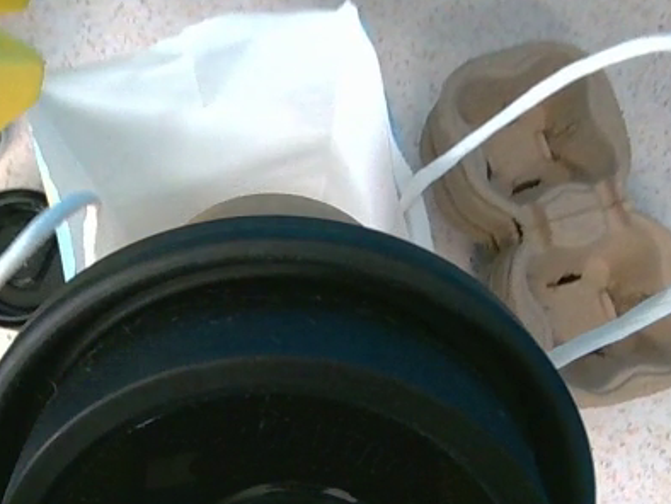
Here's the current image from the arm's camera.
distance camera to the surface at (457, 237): 483 millimeters
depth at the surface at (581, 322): 420 millimeters
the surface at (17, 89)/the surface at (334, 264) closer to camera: the surface at (334, 264)
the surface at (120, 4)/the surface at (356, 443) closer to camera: the surface at (356, 443)
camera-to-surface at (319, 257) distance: 79 millimeters
